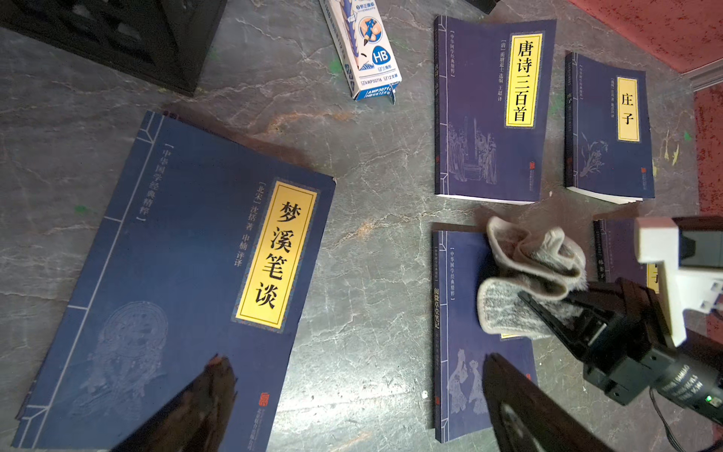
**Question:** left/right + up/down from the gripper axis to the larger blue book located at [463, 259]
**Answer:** 109mm right; 62mm down.

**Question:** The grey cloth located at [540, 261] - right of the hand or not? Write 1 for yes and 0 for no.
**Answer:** 1

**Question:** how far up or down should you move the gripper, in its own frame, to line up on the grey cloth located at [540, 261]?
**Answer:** 54mm down.

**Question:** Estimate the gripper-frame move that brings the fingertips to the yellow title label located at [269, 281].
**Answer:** 61mm left; 24mm down; 77mm forward.

